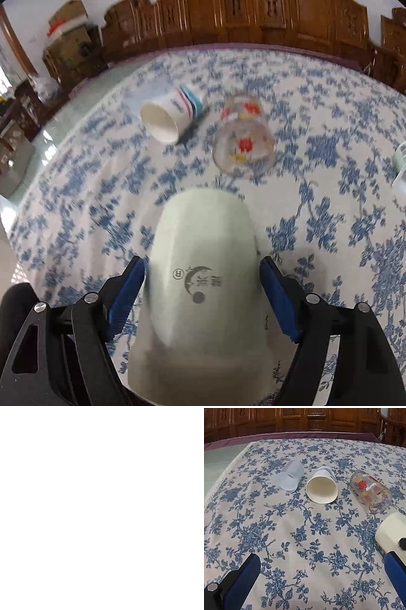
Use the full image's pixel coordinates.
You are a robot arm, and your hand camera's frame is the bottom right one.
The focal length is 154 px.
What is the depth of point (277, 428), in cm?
120.6
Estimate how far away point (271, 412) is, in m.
1.124
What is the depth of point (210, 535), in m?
0.262
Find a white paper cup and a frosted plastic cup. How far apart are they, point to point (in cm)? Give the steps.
White paper cup: at (322, 488), depth ≈ 33.7 cm
Frosted plastic cup: at (291, 478), depth ≈ 36.3 cm
Difference in the image plane ≈ 8.1 cm
Depth difference = 36.3 - 33.7 = 2.6 cm
Distance = √(difference in the image plane² + depth difference²) = √(8.1² + 2.6²) = 8.5 cm
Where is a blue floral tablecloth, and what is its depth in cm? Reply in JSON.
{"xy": [298, 530], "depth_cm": 29.4}
